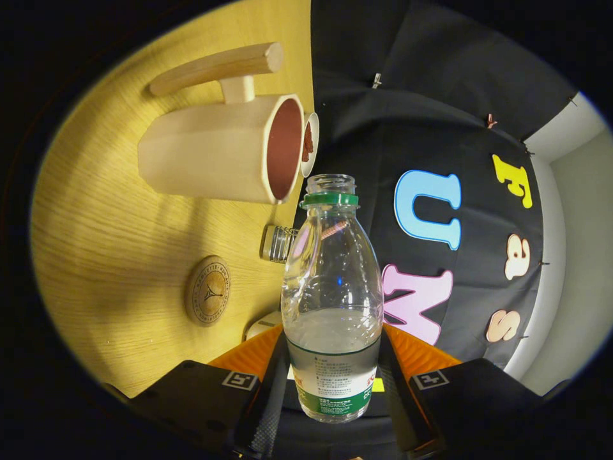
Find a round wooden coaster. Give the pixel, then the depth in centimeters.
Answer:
(207,291), 21.8 centimeters

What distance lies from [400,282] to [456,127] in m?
0.986

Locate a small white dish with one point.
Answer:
(311,144)

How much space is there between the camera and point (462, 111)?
748 millimetres

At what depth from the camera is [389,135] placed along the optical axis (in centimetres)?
76.4

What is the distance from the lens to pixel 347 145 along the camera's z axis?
76.9cm

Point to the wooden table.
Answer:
(113,242)

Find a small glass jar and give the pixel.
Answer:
[276,242]

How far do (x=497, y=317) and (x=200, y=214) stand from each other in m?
1.135

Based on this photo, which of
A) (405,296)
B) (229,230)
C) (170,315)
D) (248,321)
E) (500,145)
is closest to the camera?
(170,315)

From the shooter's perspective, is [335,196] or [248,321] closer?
[335,196]

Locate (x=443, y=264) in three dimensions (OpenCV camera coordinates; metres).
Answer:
(0.492, 0.140, 0.632)

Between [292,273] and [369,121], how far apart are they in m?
0.954

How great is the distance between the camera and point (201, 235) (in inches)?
8.85

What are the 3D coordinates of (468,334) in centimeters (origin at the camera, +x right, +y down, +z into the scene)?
(65.0, 49.8, 56.2)

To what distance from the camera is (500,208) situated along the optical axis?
66.6 cm

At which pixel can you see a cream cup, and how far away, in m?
(215, 153), 0.091 m

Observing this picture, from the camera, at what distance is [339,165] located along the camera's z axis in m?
0.742

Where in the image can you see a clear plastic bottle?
(331,275)

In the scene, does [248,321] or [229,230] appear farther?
[248,321]

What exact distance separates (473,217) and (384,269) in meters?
0.483

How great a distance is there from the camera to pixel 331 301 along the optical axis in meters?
0.099

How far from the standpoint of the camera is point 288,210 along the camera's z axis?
0.554 m
